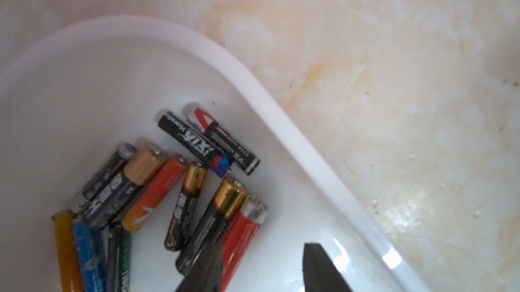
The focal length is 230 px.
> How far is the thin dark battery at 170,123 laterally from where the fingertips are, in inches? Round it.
2 in to the left
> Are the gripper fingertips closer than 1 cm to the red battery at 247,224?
no
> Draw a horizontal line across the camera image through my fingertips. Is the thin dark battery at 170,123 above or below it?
above
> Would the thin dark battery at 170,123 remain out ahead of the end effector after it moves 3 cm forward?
yes
